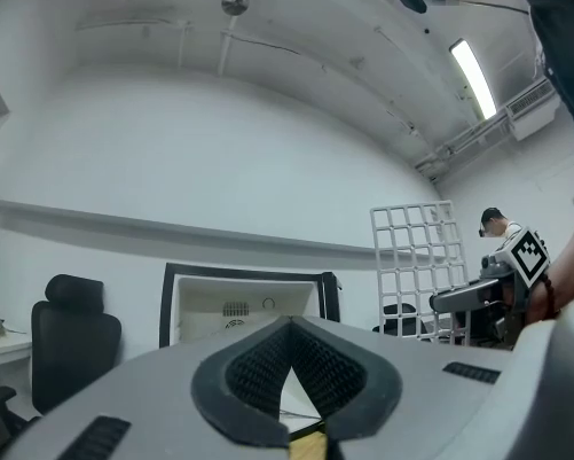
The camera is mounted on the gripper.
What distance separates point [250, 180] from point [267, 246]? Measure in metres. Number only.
0.43
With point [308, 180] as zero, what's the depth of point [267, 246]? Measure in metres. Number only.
-0.18
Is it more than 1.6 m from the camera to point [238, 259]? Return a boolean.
False
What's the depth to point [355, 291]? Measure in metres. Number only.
1.23
